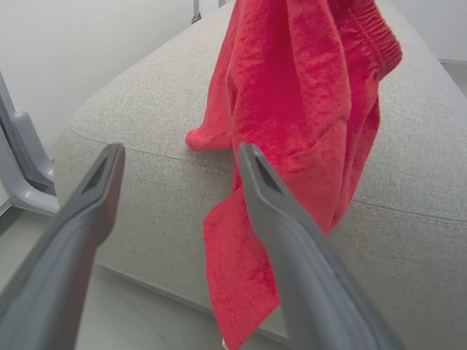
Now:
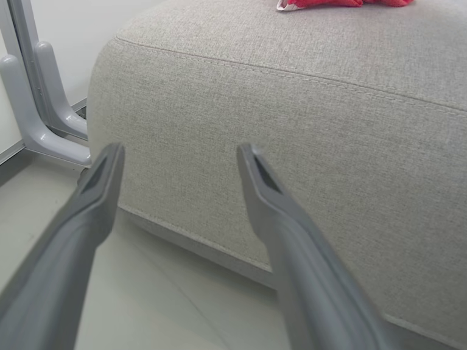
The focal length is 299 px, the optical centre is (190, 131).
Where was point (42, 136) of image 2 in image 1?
[27, 193]
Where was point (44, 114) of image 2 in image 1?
[27, 170]
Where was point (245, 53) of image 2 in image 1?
[162, 146]
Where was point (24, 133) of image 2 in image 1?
[10, 193]
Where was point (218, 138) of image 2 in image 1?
[149, 213]
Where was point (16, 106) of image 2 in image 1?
[0, 172]
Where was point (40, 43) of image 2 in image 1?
[17, 113]
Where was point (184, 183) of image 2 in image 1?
[133, 244]
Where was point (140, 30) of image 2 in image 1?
[87, 123]
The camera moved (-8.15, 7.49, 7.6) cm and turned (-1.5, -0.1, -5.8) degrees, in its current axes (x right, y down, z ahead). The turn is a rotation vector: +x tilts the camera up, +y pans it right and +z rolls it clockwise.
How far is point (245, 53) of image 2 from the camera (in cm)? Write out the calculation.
Match in image 1: (162, 146)
Lens distortion: small
Without the rotation = (162, 146) rotated by (1.5, 0.1, 5.8) degrees = (162, 135)
Shift in x = 162 − 245 = -83 px
Pixels from centre = 162 − 190 = -28 px
Depth = (focal length × move right − pixels from centre × move ahead) ÷ shift = (299 × (-8.15) − (-28) × 7.6) ÷ (-83) = (-2436.85 − (-212.8)) ÷ (-83) = -2224.05 ÷ (-83) = 26.8 cm
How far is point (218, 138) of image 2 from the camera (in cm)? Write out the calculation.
Match in image 1: (149, 213)
Lens distortion: small
Without the rotation = (149, 213) rotated by (1.5, 0.1, 5.8) degrees = (142, 200)
Shift in x = 142 − 218 = -76 px
Pixels from centre = 142 − 190 = -48 px
Depth = (focal length × move right − pixels from centre × move ahead) ÷ shift = (299 × (-8.15) − (-48) × 7.6) ÷ (-76) = (-2436.85 − (-364.8)) ÷ (-76) = -2072.05 ÷ (-76) = 27.3 cm
